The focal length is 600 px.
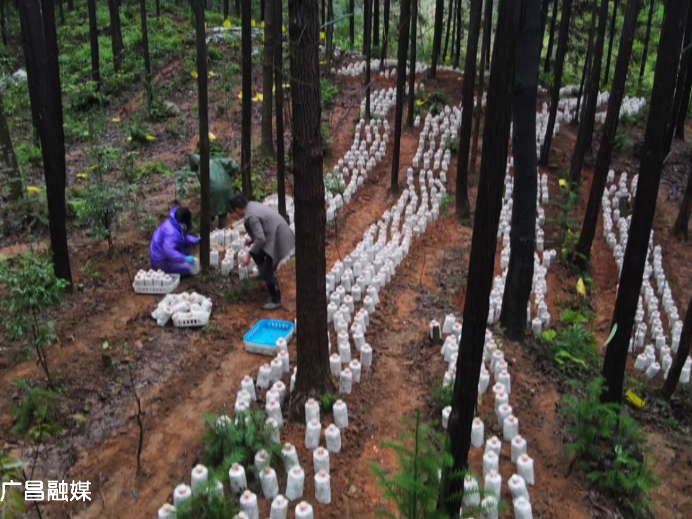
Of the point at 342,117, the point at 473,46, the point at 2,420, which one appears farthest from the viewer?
the point at 342,117

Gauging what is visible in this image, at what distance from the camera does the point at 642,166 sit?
5.57 m

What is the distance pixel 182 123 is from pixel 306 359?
13.8 meters

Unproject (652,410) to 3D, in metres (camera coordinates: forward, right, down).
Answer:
(7.28, 3.81, 1.88)

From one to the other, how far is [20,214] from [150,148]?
18.5 feet

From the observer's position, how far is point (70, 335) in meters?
7.30

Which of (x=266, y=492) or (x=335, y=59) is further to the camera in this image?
(x=335, y=59)

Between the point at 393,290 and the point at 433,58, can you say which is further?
the point at 433,58

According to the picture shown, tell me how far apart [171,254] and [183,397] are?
2.87 metres

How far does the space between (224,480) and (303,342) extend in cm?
141

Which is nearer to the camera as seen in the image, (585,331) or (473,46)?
(585,331)

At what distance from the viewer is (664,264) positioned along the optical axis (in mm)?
12354

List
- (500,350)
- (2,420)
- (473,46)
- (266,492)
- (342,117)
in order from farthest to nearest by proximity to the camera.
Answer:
(342,117) > (473,46) > (500,350) > (2,420) > (266,492)

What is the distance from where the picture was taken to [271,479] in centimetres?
469

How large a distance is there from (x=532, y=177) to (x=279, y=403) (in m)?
4.49

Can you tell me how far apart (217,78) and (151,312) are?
50.3 ft

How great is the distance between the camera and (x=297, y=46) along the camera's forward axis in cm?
490

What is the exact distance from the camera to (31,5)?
23.7 feet

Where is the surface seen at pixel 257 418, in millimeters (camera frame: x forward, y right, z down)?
(5185, -761, 1369)

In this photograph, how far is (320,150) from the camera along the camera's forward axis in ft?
17.1

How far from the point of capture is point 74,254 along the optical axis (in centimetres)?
950

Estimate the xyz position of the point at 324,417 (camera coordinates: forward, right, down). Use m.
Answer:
(5.72, -0.20, 1.51)

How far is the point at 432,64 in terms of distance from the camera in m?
21.1
